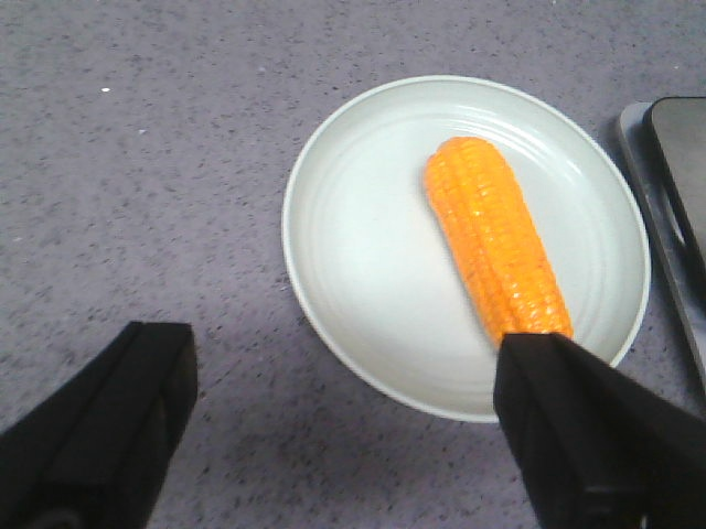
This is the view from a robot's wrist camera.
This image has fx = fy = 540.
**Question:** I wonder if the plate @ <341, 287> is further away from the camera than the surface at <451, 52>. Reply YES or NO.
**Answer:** NO

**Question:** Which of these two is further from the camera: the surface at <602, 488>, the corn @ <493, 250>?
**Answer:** the corn @ <493, 250>

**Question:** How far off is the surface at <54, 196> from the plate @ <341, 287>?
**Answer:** That's roughly 16 cm.

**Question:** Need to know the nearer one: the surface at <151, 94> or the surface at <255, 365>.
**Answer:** Going with the surface at <255, 365>.

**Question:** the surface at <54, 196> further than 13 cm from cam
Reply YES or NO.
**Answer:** YES

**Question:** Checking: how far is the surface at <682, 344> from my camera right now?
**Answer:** 30 cm.

